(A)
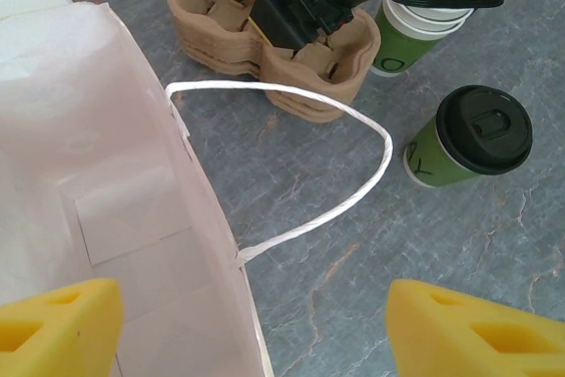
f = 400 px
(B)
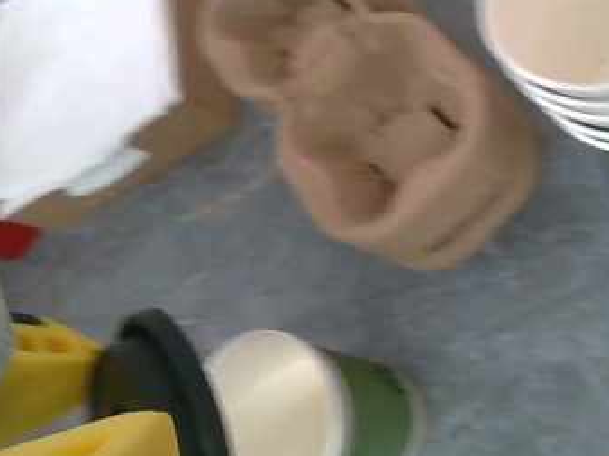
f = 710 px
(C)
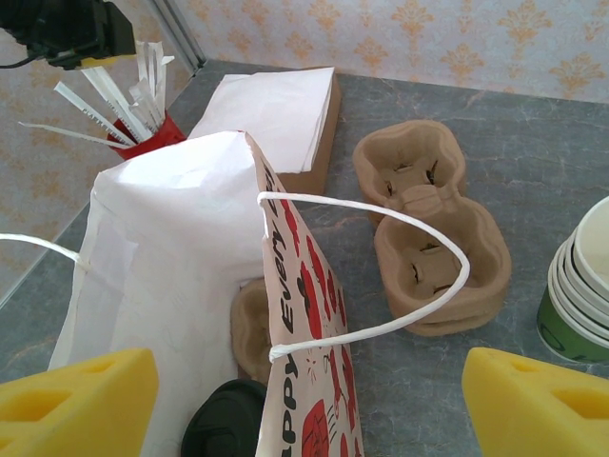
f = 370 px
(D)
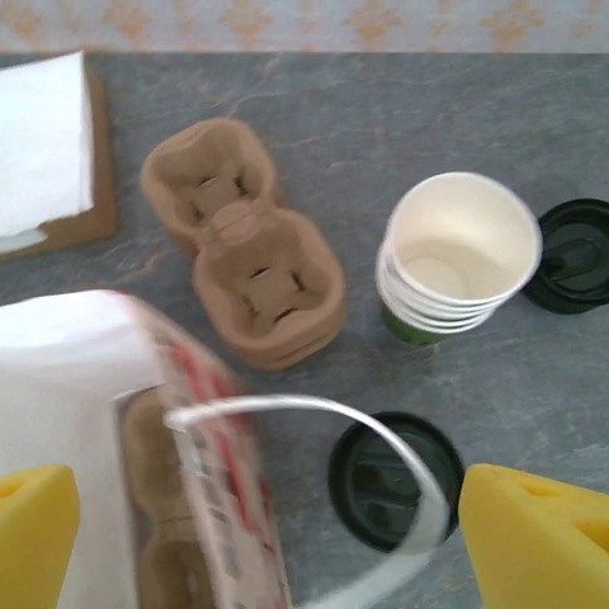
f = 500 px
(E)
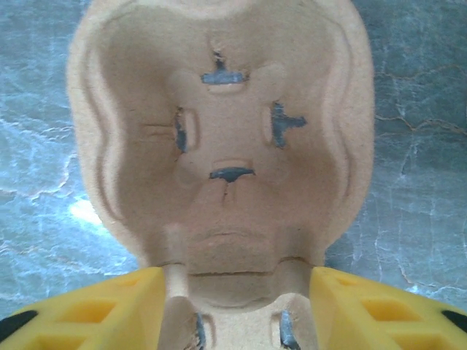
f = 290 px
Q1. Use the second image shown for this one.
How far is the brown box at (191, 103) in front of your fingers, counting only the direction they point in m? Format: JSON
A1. {"answer_m": 0.402}

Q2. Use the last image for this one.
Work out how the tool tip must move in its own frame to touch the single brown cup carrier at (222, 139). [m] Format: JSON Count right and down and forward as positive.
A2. {"right_m": -0.007, "down_m": -0.025, "forward_m": 0.066}

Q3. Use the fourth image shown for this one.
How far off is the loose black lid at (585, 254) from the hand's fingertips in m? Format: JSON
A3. {"answer_m": 0.429}

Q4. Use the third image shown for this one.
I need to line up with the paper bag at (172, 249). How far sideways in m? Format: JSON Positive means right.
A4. {"right_m": -0.113}

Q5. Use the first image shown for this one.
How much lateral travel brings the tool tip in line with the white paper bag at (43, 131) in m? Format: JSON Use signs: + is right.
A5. {"right_m": -0.145}

